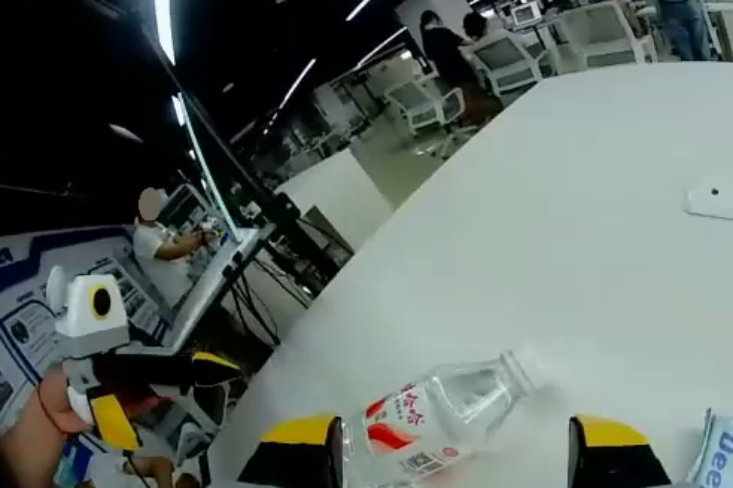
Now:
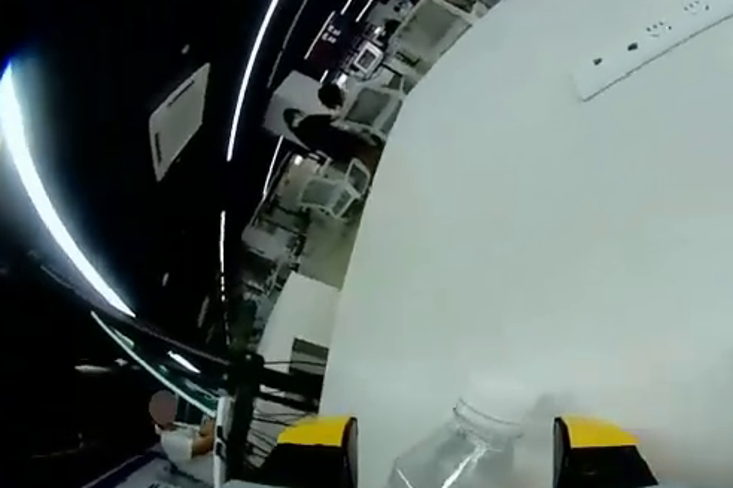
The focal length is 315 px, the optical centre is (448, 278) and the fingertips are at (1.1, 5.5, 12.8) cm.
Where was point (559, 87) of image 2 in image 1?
[672, 185]
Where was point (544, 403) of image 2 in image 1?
[549, 388]
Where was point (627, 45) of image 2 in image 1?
out of view
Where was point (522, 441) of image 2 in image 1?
[522, 402]
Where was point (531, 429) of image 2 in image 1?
[532, 398]
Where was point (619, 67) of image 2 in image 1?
[728, 209]
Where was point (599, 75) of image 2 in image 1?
[710, 203]
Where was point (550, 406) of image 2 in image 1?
[552, 392]
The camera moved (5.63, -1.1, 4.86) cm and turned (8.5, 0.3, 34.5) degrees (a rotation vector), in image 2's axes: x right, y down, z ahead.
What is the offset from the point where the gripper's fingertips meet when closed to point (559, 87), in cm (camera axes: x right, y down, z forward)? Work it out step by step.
Match in image 1: (672, 185)
Lens distortion: too large to triangulate
Estimated depth ≈ 21.5 cm
Right of the camera ≈ 9.2 cm
Down from the camera ≈ -15.9 cm
Offset = (right, down, depth) − fingertips = (9.2, -15.9, 21.5) − (1.1, 5.5, 12.8) = (8.1, -21.4, 8.7) cm
Is that point where the fingertips would close? no
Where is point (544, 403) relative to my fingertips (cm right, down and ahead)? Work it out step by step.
Match in image 1: (549, 388)
Lens distortion: too large to triangulate
Estimated depth ≈ 13.6 cm
Right of the camera ≈ 4.5 cm
Down from the camera ≈ 6.0 cm
Offset = (right, down, depth) − fingertips = (4.5, 6.0, 13.6) − (1.1, 5.5, 12.8) = (3.4, 0.5, 0.8) cm
Is that point where the fingertips would close? maybe
